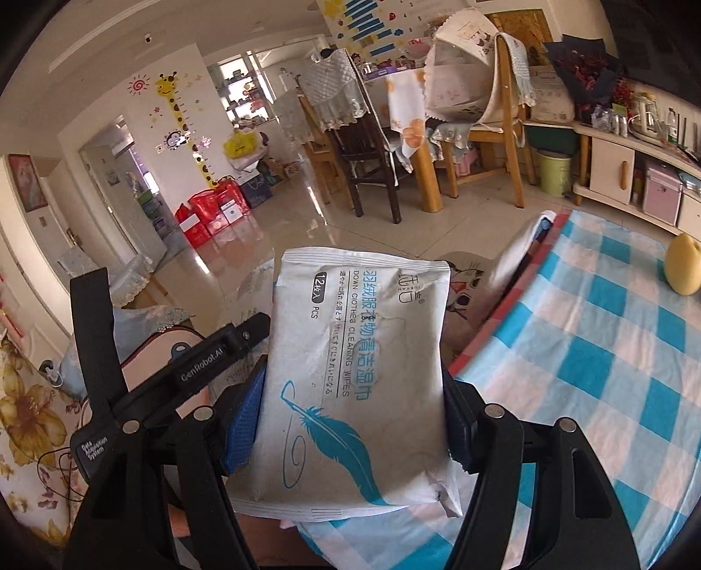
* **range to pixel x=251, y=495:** 0.2 feet.
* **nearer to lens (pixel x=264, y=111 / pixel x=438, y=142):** Pixel x=438, y=142.
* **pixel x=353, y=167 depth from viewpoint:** 4.9 feet.
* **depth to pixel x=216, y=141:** 8.2 feet.
